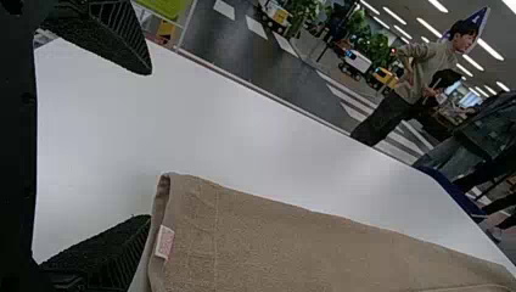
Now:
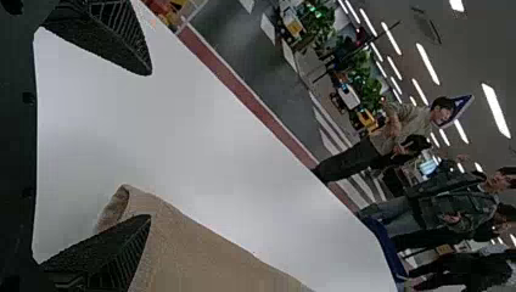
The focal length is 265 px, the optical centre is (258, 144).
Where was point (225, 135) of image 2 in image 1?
[245, 119]
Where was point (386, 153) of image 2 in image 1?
[416, 101]
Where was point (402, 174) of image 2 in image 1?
[442, 117]
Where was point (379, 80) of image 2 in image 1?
[383, 34]
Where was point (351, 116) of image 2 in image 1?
[367, 79]
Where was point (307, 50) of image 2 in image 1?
[300, 33]
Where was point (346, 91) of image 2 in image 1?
[353, 57]
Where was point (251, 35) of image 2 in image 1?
[242, 40]
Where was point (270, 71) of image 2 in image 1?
[272, 65]
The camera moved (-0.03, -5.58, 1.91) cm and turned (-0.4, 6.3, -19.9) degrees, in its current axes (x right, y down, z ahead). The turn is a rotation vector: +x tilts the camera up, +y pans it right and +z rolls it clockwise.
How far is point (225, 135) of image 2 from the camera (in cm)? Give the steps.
Match in image 1: (245, 119)
Lens distortion: small
With the camera's turn undone = (245, 119) rotated by (0.4, -6.3, 19.9) degrees = (226, 109)
Shift in y = 109 - 135 = -26 px
Pixels from centre = 109 - 144 = -35 px
Depth = (focal length * move down - pixels from centre * move ahead) / shift = (265 * (-5.58) - (-35) * 1.91) / (-26) = (-1478.7 - (-66.85)) / (-26) = -1411.85 / (-26) = 54.3 cm
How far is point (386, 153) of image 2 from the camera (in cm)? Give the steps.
Match in image 1: (416, 101)
Lens distortion: small
With the camera's turn undone = (416, 101) rotated by (0.4, -6.3, 19.9) degrees = (384, 150)
Shift in y = 150 - 153 = -3 px, too small to triangulate
Estimated depth: about 291.1 cm
